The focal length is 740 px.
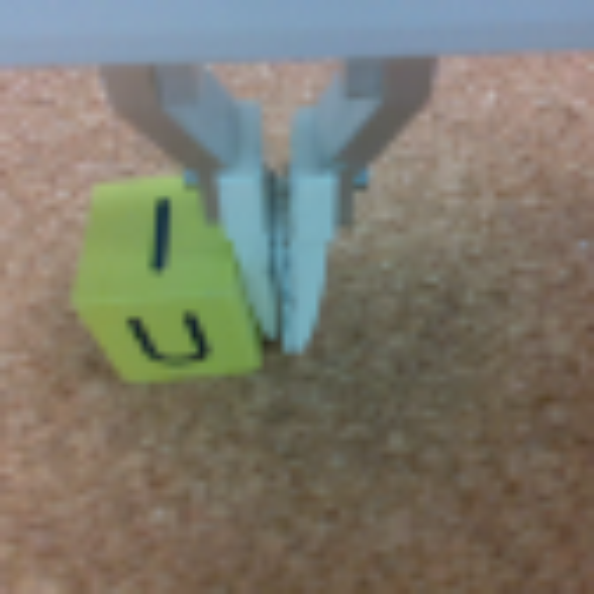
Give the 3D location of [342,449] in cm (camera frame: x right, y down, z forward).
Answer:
(0.9, 3.4, 16.7)

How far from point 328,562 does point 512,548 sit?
3.7 cm

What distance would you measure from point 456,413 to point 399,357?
0.02 metres

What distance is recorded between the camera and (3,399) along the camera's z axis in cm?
18.4

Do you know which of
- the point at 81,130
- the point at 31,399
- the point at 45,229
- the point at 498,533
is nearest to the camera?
the point at 498,533

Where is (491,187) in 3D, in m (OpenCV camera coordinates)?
(0.051, -0.031, 0.205)

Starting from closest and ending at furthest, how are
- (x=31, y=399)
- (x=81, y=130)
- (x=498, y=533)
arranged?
(x=498, y=533)
(x=31, y=399)
(x=81, y=130)

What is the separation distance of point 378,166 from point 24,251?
0.10 metres

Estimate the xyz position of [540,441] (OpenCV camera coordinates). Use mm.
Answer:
(52, 32, 164)

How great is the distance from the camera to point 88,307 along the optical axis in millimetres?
168

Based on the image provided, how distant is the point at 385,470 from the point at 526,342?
47mm

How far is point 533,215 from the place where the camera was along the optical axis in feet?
0.65

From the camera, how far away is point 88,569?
15.9 cm

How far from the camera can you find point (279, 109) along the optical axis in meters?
0.23

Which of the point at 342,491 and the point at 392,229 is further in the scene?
the point at 392,229

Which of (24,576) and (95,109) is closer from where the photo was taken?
(24,576)

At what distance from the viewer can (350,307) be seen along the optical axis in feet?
0.62

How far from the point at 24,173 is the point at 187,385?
9.3 centimetres

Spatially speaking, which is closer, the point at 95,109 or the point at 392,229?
the point at 392,229

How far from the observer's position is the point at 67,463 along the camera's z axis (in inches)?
6.79

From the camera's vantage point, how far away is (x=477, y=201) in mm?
203

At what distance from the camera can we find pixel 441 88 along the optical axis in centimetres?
22.9

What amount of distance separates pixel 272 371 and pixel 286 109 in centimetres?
9.1
